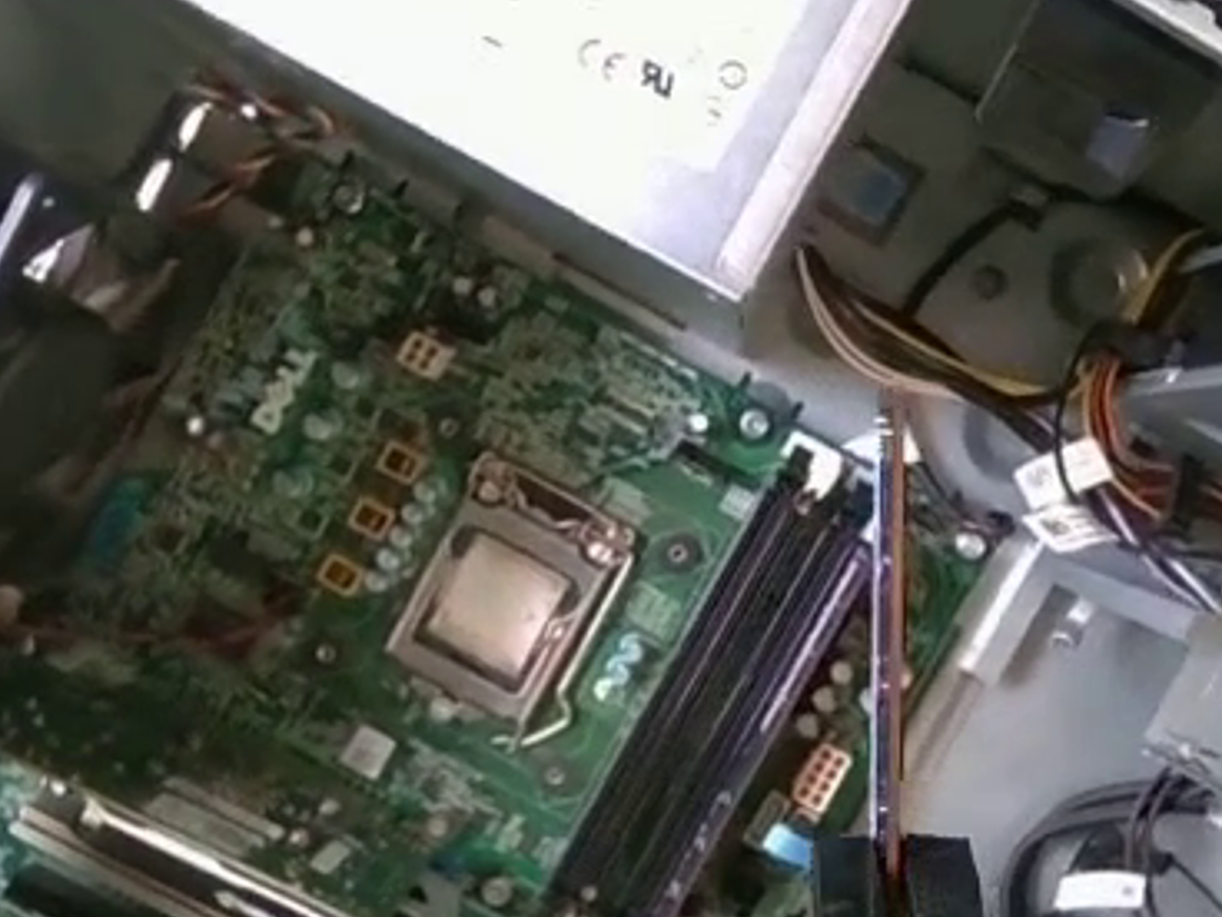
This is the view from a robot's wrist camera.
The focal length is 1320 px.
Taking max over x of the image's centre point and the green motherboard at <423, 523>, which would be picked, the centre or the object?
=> The centre.
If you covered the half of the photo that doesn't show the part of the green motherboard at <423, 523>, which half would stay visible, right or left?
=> Left.
